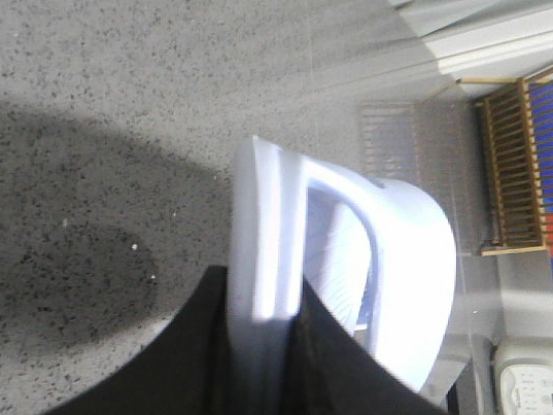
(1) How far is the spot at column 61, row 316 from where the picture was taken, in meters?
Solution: 0.23m.
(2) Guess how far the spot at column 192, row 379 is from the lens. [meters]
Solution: The depth is 0.07m.
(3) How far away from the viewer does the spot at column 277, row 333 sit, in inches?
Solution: About 4in.
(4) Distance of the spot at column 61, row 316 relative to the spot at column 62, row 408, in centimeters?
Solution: The distance is about 19cm.
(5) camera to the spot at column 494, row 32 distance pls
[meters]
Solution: Around 1.08m.
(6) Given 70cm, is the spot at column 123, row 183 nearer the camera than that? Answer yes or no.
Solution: yes
